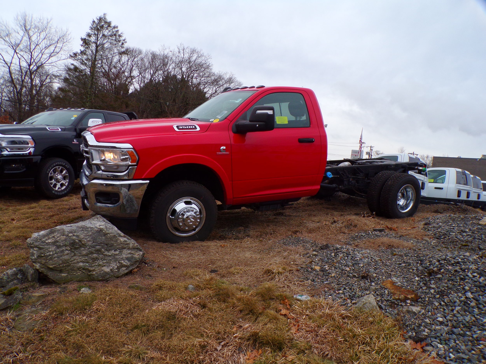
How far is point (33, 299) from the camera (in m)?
2.76
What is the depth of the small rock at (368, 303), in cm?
267.4
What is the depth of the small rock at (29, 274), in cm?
306.8
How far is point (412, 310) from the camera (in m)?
2.62
